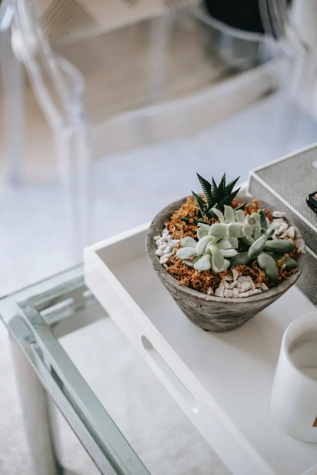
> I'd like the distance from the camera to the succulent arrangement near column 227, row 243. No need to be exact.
About 0.97m from the camera.
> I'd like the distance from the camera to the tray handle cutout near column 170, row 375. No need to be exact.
About 1.06m from the camera.
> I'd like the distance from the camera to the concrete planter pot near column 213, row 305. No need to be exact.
About 0.96m from the camera.
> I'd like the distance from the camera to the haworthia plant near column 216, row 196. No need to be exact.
About 1.03m from the camera.
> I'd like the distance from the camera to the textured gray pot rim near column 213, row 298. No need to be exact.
About 0.96m from the camera.
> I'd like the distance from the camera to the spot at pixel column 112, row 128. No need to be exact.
About 1.54m from the camera.
